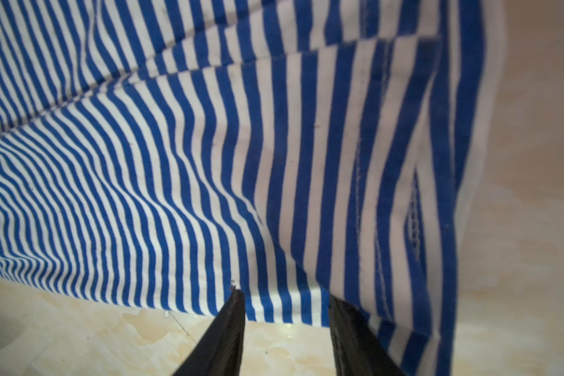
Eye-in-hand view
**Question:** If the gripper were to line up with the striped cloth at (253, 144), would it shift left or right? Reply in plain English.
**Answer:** The striped cloth? left.

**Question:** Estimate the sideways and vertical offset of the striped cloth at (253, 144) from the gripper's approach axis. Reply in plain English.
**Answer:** Move the gripper 15 mm to the left and 62 mm up.

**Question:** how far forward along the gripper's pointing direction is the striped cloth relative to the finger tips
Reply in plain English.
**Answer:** That'd be 22 mm.

